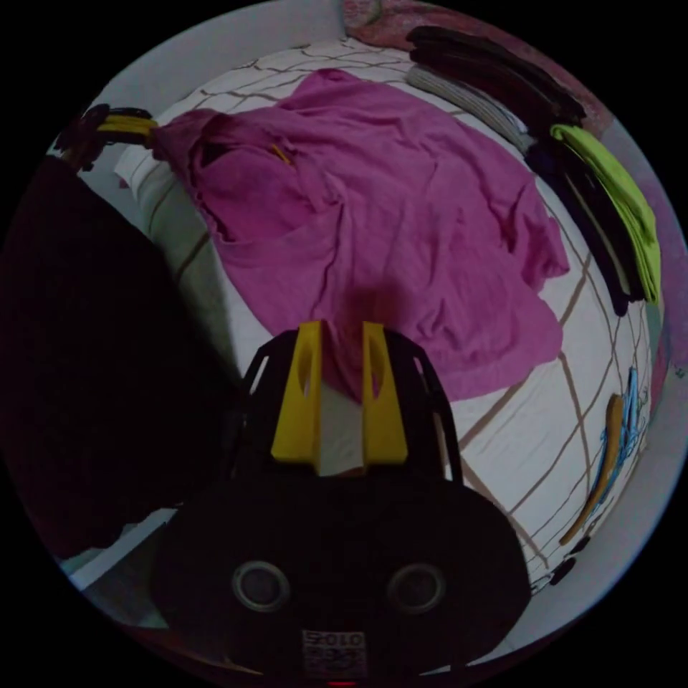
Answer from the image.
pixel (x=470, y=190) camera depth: 177 millimetres
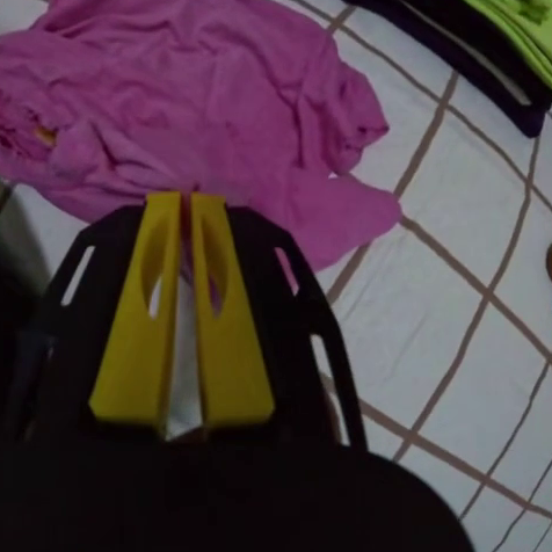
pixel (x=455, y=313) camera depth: 397 millimetres
